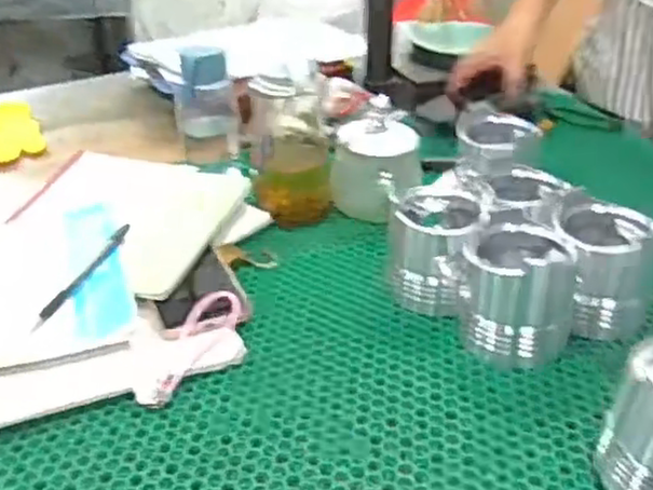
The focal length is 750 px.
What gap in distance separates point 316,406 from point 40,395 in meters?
0.206

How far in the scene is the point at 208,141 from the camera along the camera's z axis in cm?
84.1

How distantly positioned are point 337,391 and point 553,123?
0.564 meters

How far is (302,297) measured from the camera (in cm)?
65.4

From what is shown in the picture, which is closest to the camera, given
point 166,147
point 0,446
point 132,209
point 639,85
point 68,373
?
point 0,446

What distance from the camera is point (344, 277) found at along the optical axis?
2.233 ft

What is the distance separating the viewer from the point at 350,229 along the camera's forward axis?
755mm

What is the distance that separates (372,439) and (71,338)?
252 millimetres

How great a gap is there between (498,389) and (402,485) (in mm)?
121

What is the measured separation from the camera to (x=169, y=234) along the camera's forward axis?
0.684 m

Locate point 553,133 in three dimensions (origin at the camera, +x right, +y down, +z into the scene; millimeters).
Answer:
(291, -144, 974)

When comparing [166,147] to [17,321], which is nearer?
[17,321]

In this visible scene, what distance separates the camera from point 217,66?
80.5 cm

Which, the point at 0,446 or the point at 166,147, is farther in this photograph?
the point at 166,147

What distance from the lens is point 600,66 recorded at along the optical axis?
104.8cm

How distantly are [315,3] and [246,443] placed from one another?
88.30 inches

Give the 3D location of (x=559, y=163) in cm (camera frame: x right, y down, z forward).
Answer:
(30.2, -10.6, 98.3)

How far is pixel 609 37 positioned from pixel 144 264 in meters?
0.727

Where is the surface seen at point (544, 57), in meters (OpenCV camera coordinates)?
(0.397, -0.341, 1.379)

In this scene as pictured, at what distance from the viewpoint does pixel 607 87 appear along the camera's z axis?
105.0 centimetres

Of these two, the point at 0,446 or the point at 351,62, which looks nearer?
the point at 0,446

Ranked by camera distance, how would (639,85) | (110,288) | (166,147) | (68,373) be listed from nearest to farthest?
(68,373) → (110,288) → (166,147) → (639,85)

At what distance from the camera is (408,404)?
54.7 centimetres
